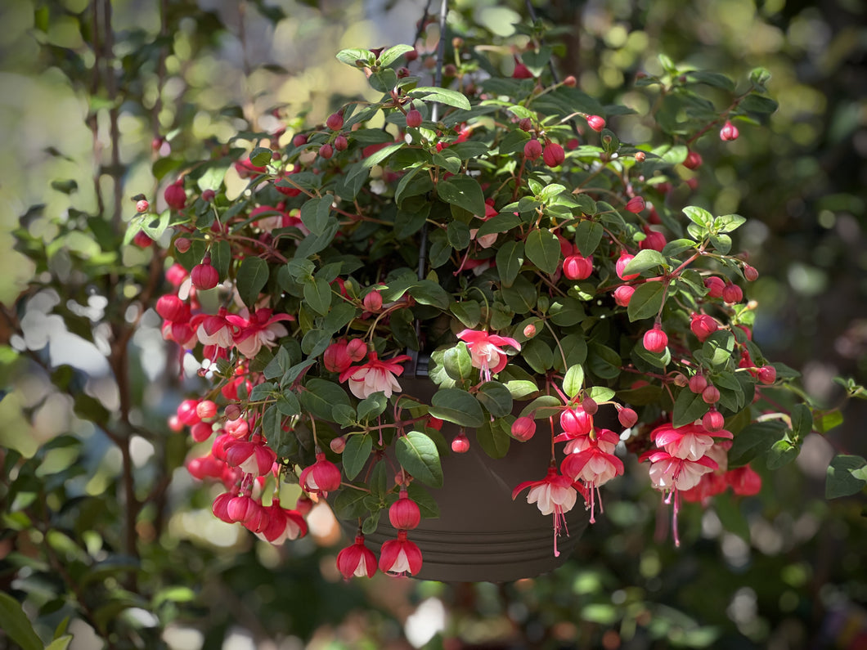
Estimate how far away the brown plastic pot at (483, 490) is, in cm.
193.3
